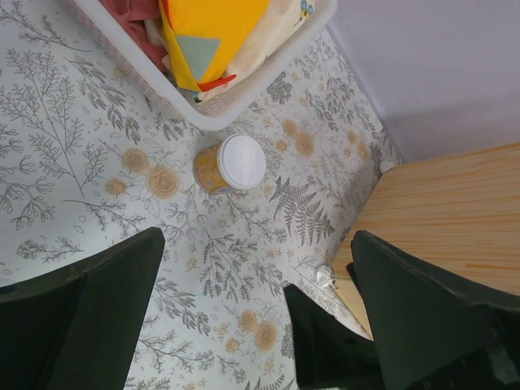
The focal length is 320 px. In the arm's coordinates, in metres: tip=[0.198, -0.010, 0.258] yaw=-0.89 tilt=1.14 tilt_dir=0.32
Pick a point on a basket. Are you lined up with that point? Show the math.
Basket: at (212, 115)
Going straight down, the gripper lands at: (117, 242)
Gap right in the picture: about 0.061 m
Gap up in the picture: about 0.128 m
Picture right, in the arm's axes = (cos(yaw), sin(yaw)) = (cos(-0.89), sin(-0.89)) = (0.629, -0.777)
Picture up, in the arm's axes = (-sin(yaw), cos(yaw)) = (0.777, 0.629)
Move = gap right * picture right + gap up * picture up = 0.061 * (0.629, -0.777) + 0.128 * (0.777, 0.629) = (0.138, 0.033) m
Goal = tip + move = (0.198, -0.010) + (0.138, 0.033) = (0.336, 0.023) m
Length of the move = sqrt(0.138^2 + 0.033^2) = 0.142 m
Lined up (within 0.02 m)? 0.142 >= 0.02, so no
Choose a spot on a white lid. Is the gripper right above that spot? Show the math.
White lid: at (240, 154)
Going straight down, the gripper lands at: (117, 242)
Gap right in the picture: about 0.112 m
Gap up in the picture: about 0.101 m
Picture right, in the arm's axes = (cos(yaw), sin(yaw)) = (cos(-0.89), sin(-0.89)) = (0.629, -0.777)
Picture up, in the arm's axes = (-sin(yaw), cos(yaw)) = (0.777, 0.629)
Move = gap right * picture right + gap up * picture up = 0.112 * (0.629, -0.777) + 0.101 * (0.777, 0.629) = (0.149, -0.023) m
Goal = tip + move = (0.198, -0.010) + (0.149, -0.023) = (0.347, -0.033) m
Length of the move = sqrt(0.149^2 + (-0.023)^2) = 0.151 m
Lined up (within 0.02 m)? 0.151 >= 0.02, so no
